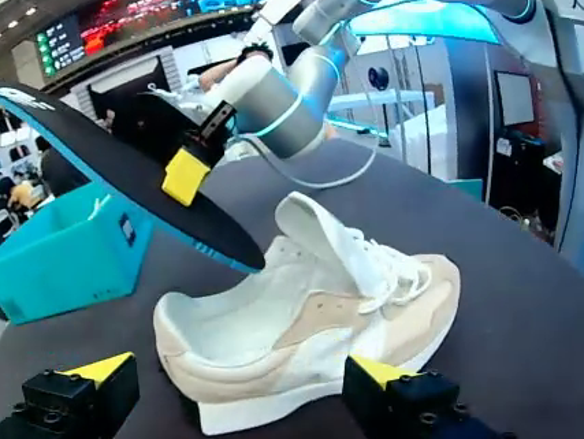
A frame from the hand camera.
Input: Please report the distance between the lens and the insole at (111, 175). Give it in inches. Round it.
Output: About 5 in.
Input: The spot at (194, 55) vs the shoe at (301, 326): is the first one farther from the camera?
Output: yes
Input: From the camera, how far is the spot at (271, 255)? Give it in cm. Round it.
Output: It's about 23 cm away.
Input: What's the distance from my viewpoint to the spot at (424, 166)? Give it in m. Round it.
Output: I'd say 1.95 m.
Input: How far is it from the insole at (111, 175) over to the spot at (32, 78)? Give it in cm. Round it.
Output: Best guess: 821 cm.
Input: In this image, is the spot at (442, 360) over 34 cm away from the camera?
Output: no
